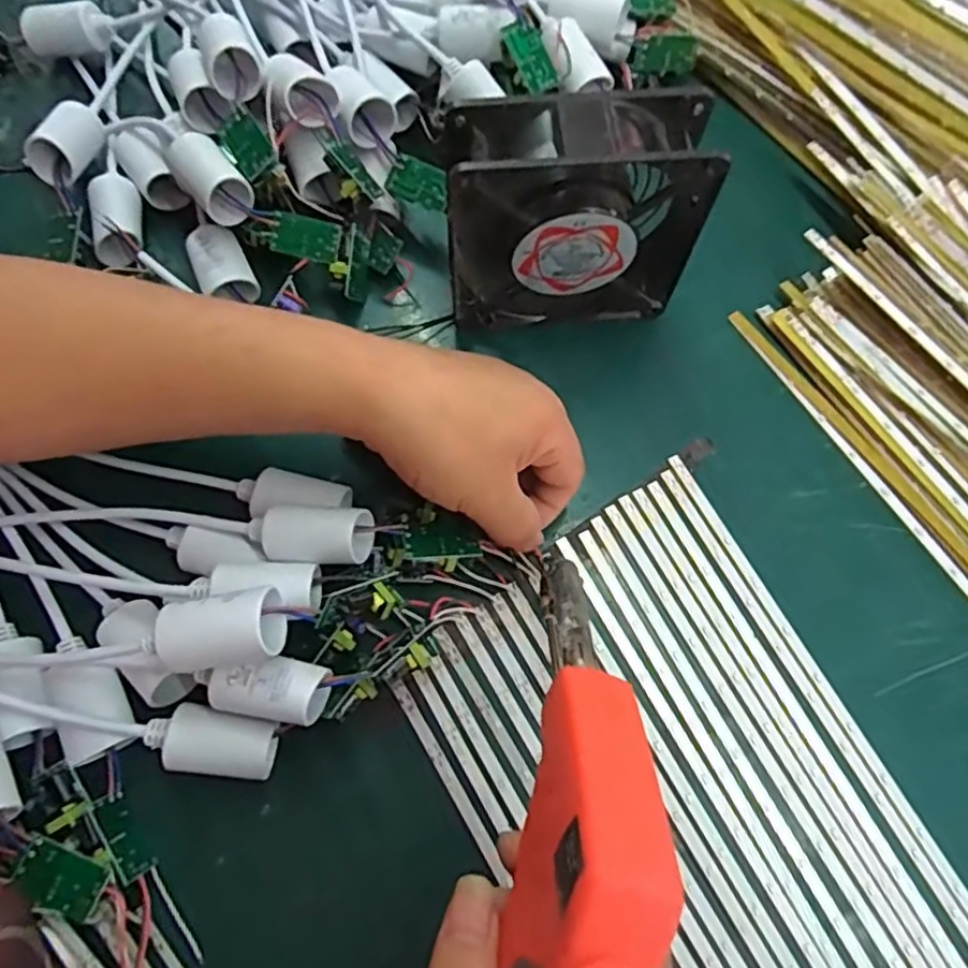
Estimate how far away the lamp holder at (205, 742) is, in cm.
30.6
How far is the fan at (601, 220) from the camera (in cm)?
34.6
